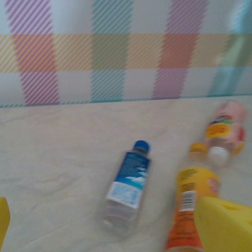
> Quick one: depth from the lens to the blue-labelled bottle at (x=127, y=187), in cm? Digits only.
29
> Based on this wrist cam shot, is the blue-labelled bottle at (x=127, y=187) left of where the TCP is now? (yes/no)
no
